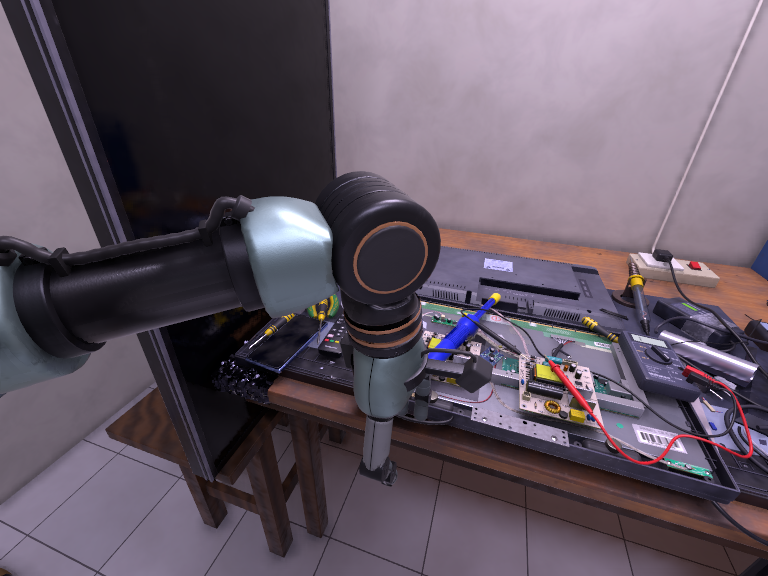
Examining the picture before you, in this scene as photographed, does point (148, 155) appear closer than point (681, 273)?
Yes

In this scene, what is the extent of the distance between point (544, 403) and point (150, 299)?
1.494 feet

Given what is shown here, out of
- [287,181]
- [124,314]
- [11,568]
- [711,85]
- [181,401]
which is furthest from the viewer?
[11,568]

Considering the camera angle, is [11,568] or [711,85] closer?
[711,85]

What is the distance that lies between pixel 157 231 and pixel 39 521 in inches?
50.88

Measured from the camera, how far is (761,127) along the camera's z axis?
2.835 feet

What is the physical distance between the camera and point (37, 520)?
1088 millimetres

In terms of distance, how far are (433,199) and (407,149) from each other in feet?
0.615

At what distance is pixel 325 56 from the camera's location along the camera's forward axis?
76.6 centimetres

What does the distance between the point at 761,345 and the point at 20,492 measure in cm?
208.5

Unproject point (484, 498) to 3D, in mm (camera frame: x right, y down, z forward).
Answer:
(343, 718, 1179)

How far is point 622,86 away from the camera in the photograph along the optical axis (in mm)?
911

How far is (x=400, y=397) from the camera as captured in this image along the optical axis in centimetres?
26.7

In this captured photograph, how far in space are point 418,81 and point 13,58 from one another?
1.151 m

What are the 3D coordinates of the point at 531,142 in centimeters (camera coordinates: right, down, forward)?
(44.1, -43.5, 103.4)

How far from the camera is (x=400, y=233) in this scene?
7.48 inches

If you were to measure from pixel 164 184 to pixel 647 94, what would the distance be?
44.69 inches

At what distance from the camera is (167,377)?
0.518 m

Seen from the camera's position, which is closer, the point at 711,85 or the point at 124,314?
the point at 124,314

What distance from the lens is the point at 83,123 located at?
1.146 feet

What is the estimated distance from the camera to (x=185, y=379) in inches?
21.29

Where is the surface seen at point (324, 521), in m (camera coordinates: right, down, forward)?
(-0.182, 0.715, 1.060)

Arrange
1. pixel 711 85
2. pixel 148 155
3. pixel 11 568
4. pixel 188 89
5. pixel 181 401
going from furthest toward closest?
pixel 11 568
pixel 711 85
pixel 181 401
pixel 188 89
pixel 148 155
